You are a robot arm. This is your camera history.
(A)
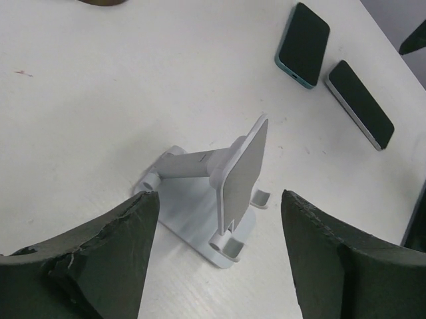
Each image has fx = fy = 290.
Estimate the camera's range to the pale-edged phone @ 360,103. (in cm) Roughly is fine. 43 centimetres.
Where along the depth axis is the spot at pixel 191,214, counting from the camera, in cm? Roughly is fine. 26 centimetres.
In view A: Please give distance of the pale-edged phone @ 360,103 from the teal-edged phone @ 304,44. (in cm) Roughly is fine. 12 centimetres.
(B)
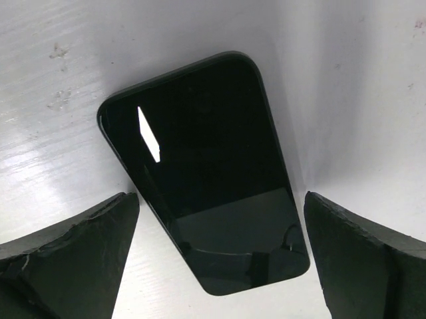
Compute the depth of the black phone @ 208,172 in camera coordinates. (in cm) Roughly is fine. 14 centimetres.
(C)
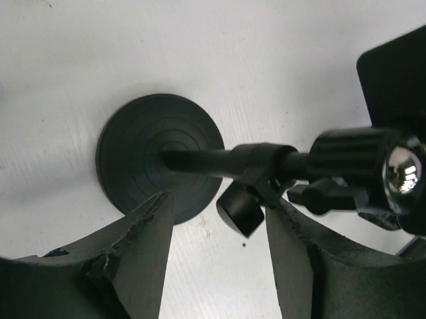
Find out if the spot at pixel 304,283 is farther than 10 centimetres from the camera No.
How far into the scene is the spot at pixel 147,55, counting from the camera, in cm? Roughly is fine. 25 centimetres.
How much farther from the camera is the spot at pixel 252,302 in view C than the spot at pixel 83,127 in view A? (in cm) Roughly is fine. 6 centimetres.
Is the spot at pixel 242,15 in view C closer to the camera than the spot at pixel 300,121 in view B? No.
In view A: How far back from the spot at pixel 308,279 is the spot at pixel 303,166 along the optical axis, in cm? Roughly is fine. 24 centimetres.
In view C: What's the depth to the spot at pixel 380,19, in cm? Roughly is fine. 41 centimetres.
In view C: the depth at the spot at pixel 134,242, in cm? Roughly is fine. 9 centimetres.
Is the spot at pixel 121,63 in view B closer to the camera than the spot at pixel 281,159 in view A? Yes.
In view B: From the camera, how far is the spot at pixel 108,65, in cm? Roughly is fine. 12 centimetres.
